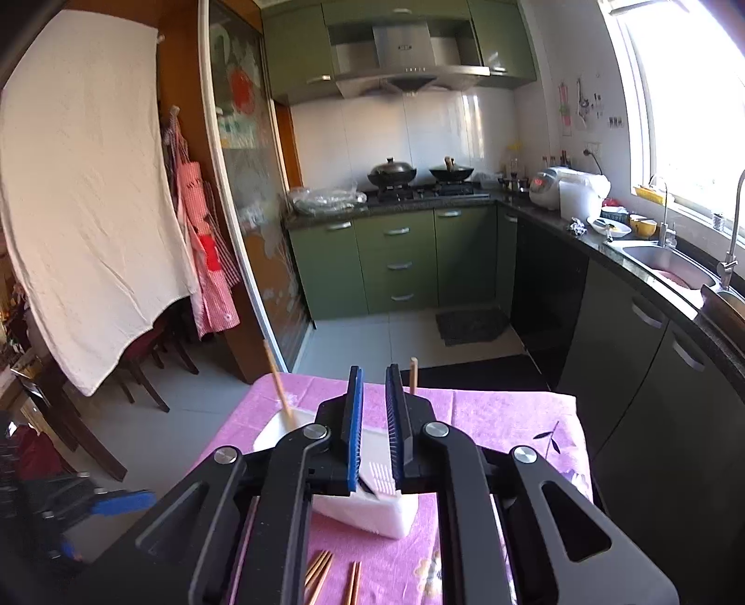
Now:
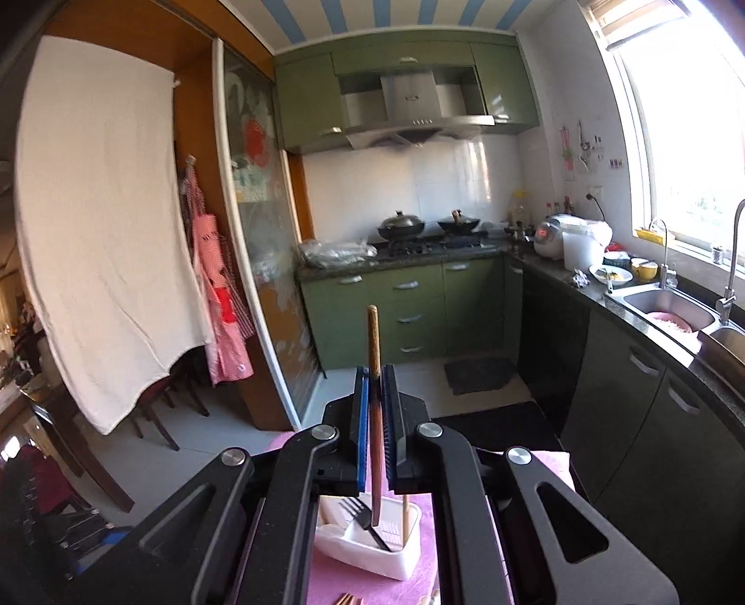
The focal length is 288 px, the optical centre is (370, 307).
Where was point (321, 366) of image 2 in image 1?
[309, 316]
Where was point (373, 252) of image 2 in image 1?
[363, 198]
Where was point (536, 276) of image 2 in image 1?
[532, 223]
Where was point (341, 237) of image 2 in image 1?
[329, 184]
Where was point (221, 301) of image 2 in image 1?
[206, 249]
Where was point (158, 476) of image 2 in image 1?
[149, 440]
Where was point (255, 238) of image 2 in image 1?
[241, 185]
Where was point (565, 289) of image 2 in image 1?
[563, 236]
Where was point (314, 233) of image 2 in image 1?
[302, 181]
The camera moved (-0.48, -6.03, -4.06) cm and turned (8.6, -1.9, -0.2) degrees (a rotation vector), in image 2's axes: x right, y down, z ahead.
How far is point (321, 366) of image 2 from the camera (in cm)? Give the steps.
Match in image 1: (309, 316)
Lens distortion: small
Corrected for the turn = (309, 316) rotated by (-8.6, 1.9, 0.2) degrees = (318, 359)
Shift in y = 359 - 366 = -7 px, too small to triangulate
Estimated depth ≈ 204.1 cm
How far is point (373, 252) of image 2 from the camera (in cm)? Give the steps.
Match in image 1: (363, 198)
Lens distortion: small
Corrected for the turn = (363, 198) rotated by (-8.6, 1.9, 0.2) degrees = (373, 245)
Shift in y = 245 - 252 = -7 px, too small to triangulate
Estimated depth ≈ 184.4 cm
